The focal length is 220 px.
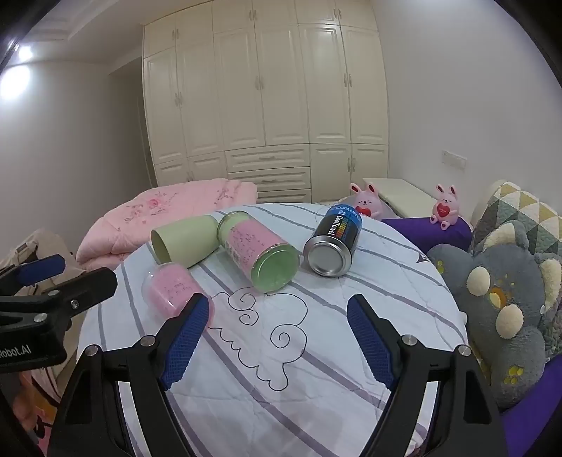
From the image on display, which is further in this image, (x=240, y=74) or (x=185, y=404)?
(x=240, y=74)

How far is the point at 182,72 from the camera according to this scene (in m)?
1.444

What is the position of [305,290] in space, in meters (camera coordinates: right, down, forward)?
(0.035, 0.061, 0.261)

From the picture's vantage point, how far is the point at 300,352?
18.5cm

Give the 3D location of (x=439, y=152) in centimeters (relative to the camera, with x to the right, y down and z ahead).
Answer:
(104.4, -56.8, 101.7)

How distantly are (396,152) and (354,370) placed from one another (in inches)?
78.10

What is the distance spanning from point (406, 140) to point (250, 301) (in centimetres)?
181.0

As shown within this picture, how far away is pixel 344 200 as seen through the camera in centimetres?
139.4

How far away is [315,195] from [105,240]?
1.785 meters

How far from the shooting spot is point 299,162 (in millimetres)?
1898

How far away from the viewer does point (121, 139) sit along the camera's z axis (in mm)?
2253

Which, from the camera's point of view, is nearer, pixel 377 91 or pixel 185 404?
pixel 185 404

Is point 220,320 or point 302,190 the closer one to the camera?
point 220,320

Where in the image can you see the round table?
[316,369]

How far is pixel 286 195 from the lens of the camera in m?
2.055

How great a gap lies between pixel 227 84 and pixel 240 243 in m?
1.932

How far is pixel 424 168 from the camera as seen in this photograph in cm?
122.7

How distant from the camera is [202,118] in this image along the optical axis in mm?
1699
